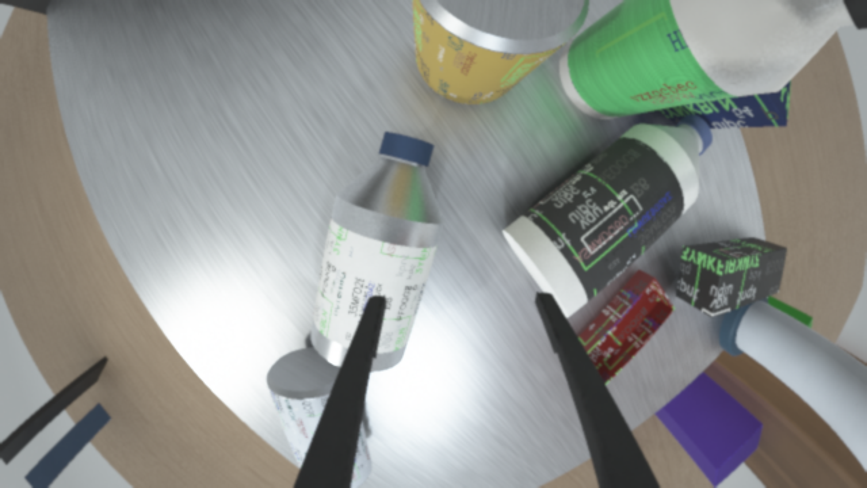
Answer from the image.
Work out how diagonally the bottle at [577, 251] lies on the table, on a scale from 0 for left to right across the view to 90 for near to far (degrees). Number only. 38
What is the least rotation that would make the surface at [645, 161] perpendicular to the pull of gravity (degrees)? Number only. 41
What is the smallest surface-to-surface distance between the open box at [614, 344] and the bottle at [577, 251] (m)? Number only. 0.045
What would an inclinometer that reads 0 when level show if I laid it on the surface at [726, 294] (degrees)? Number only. 0
